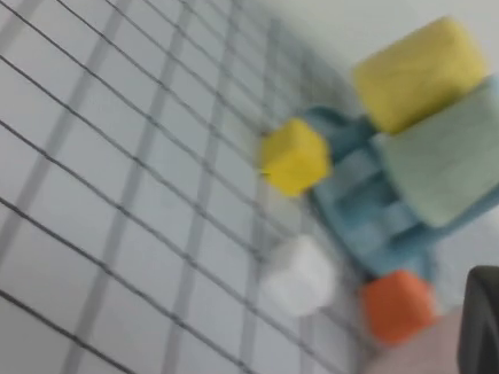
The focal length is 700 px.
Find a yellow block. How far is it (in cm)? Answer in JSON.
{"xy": [421, 73], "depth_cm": 50.3}
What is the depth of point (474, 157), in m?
0.481
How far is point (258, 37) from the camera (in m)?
0.676
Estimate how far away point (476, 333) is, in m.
0.110
